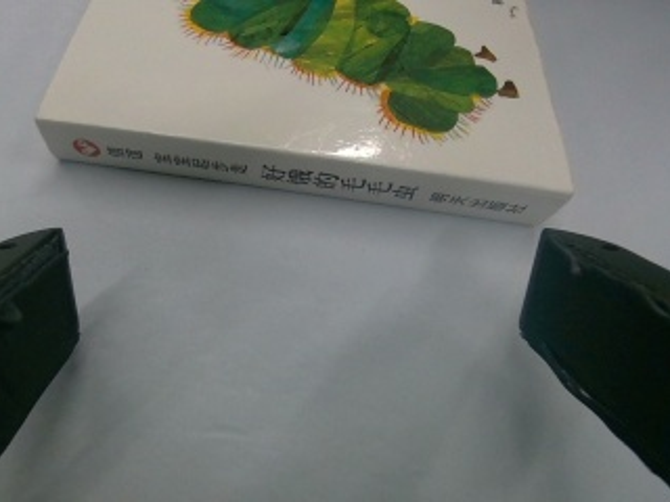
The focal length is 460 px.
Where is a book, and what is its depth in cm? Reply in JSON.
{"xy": [361, 99], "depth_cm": 12.3}
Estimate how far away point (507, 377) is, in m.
0.10
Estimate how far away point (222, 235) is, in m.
0.12
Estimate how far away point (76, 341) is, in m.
0.10
